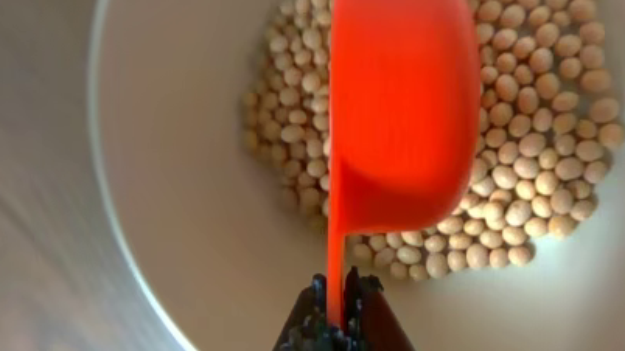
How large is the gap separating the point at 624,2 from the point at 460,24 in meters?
0.07

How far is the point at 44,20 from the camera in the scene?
0.29 m

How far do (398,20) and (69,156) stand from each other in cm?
25.0

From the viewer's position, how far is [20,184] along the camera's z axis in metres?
0.31

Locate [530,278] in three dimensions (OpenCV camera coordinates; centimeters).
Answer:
(6.4, 3.0, 14.7)

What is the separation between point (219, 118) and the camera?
16.7cm

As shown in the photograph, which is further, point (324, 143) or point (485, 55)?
point (324, 143)

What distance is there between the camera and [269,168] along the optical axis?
0.578 ft

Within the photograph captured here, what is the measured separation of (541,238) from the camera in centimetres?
15.0

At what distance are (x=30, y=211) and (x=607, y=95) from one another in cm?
30.9

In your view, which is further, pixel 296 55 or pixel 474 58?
pixel 296 55

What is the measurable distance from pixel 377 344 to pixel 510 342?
7.7 centimetres

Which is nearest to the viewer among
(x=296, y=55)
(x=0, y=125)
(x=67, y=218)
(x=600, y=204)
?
(x=600, y=204)

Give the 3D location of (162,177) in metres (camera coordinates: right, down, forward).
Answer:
(-0.044, 0.000, 0.150)

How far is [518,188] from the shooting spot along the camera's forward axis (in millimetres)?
151

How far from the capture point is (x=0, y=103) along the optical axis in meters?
0.32

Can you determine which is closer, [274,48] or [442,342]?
[442,342]

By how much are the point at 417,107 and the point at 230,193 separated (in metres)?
0.09

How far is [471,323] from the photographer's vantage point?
5.69 inches

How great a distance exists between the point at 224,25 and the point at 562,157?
0.11 m

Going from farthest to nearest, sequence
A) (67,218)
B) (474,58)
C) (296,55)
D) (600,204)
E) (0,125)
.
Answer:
(0,125) → (67,218) → (296,55) → (600,204) → (474,58)

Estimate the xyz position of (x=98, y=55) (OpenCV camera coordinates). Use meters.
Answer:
(-0.058, -0.033, 0.137)

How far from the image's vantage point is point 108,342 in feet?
0.94
